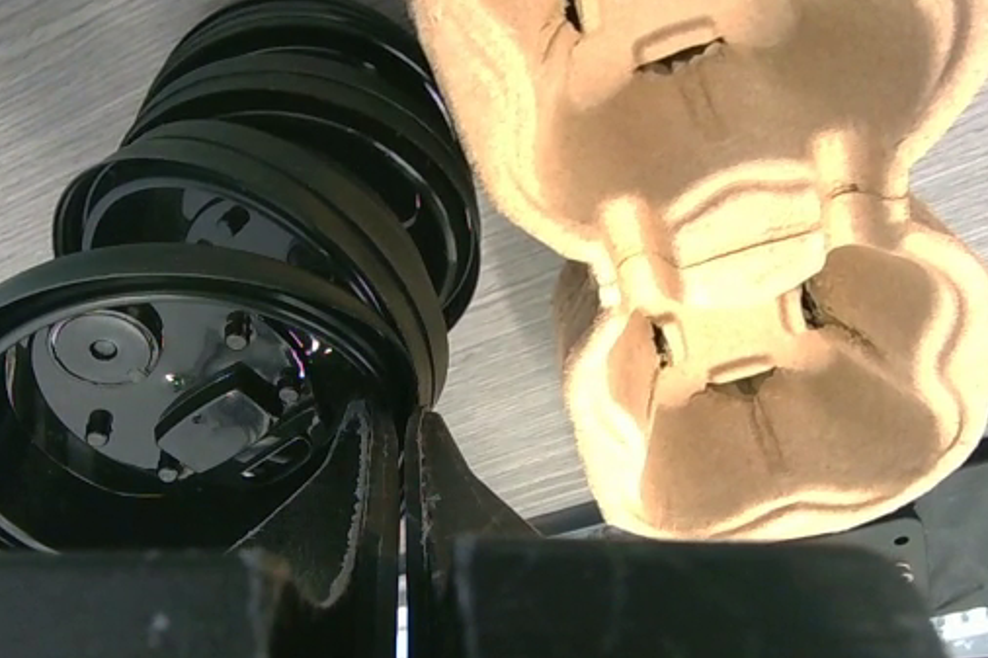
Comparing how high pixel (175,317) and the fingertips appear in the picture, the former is higher.
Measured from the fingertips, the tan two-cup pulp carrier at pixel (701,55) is 11.7 centimeters away.
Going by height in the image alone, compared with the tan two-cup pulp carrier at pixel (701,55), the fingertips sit lower.
